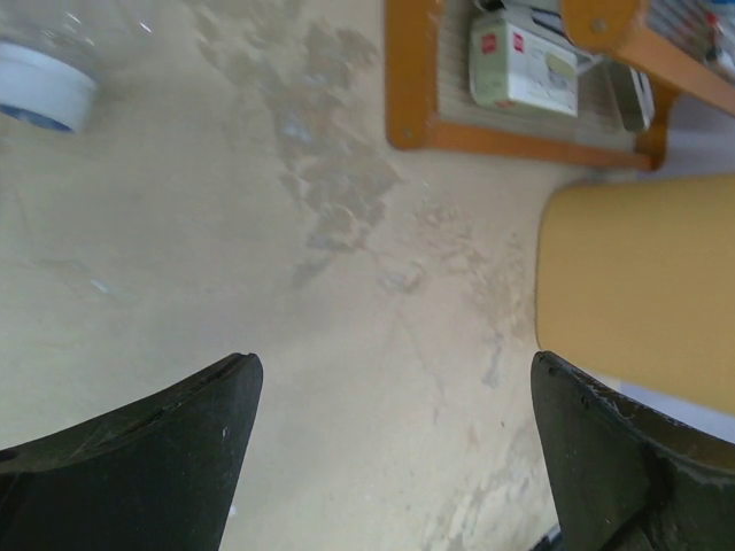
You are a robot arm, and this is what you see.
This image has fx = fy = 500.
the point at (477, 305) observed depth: 0.450 m
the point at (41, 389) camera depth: 0.238 m
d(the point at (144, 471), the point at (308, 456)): 0.269 m
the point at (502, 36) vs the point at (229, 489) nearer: the point at (229, 489)
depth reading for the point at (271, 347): 0.313 m
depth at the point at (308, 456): 0.341 m
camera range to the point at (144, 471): 0.088 m
